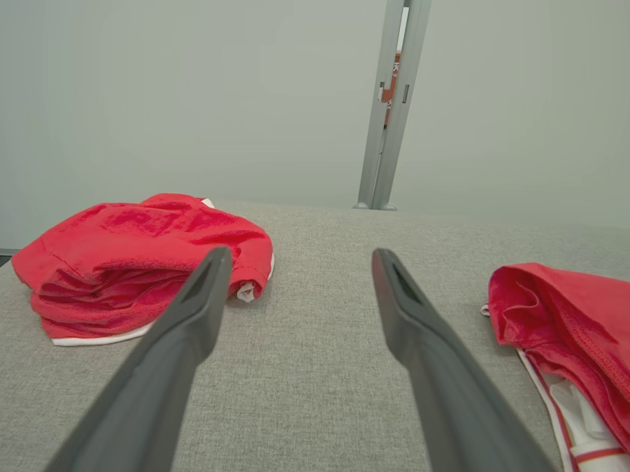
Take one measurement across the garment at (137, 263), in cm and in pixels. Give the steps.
Physical span ≈ 18.9 cm
Opposite edges: (30, 298), (257, 226)
Span in the image = √((257 − 30)² + (298 − 226)²) = 238 px
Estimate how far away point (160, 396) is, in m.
0.066
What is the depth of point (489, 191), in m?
0.781
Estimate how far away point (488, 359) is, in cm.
24.4
